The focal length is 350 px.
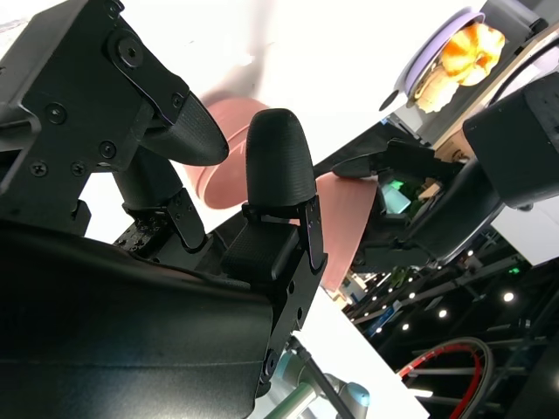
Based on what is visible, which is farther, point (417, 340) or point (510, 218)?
point (417, 340)

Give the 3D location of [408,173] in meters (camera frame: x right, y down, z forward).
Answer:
(0.107, -0.033, 0.293)

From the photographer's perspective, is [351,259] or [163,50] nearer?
[163,50]

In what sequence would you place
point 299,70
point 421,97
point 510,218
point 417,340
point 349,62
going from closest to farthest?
point 299,70
point 349,62
point 421,97
point 510,218
point 417,340

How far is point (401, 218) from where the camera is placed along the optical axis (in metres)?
0.300

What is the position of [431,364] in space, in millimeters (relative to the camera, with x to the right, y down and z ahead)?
(2039, 2091, 4669)

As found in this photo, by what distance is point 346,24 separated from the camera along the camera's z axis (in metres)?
0.396

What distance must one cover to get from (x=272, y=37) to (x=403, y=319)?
19.732 ft

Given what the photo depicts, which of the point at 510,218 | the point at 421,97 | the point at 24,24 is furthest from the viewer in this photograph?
the point at 510,218

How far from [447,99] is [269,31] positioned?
1.812 feet

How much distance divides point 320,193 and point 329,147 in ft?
1.443

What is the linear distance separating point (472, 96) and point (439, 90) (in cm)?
134.1

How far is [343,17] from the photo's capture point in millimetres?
381

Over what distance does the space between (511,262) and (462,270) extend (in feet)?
2.712

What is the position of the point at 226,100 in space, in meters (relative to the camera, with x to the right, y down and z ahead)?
(-0.054, -0.107, 0.333)

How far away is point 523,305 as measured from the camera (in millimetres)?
4075

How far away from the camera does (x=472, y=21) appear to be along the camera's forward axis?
635 millimetres

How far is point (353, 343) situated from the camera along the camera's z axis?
1.969 meters

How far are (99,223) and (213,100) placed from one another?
0.577 feet

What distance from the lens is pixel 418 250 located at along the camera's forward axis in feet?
0.939

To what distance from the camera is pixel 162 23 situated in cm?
22.9

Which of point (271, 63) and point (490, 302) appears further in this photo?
point (490, 302)

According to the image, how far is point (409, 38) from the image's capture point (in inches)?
22.47
